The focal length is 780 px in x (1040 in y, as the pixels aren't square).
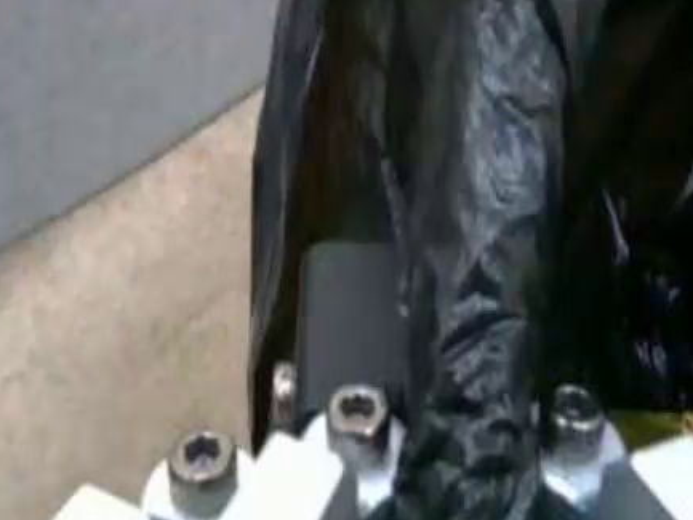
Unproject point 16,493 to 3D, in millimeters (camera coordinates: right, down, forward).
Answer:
(-200, 106, 474)

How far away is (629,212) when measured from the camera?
0.847 feet

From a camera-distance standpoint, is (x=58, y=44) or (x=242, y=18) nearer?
(x=58, y=44)

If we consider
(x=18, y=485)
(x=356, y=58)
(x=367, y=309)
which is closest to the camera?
(x=367, y=309)

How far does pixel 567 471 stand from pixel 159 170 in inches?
21.88

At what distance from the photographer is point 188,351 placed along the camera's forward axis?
21.42 inches

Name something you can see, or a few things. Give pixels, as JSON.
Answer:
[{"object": "black bag", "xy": [472, 133]}]

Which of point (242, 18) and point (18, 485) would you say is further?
point (242, 18)

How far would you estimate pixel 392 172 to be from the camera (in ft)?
0.41

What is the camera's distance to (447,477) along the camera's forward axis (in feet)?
0.30

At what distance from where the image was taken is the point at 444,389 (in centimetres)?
9.4

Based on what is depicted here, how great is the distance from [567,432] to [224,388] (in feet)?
1.47

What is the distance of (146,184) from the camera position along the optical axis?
0.61m

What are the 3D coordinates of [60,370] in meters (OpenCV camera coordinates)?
(-0.191, 0.055, 0.521)

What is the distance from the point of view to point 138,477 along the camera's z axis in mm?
490

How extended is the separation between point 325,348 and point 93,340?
461 millimetres

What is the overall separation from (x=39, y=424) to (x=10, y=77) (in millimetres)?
168

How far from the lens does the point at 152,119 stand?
59.9cm
